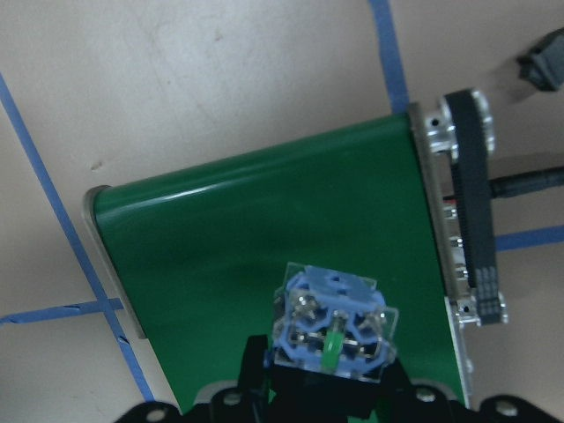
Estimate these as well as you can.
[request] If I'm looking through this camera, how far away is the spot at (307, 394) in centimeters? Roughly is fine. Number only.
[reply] 11
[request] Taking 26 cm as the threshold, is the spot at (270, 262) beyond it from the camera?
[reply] No
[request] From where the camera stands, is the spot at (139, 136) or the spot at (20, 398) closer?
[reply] spot at (139, 136)
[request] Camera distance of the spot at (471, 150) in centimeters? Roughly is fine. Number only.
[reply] 15
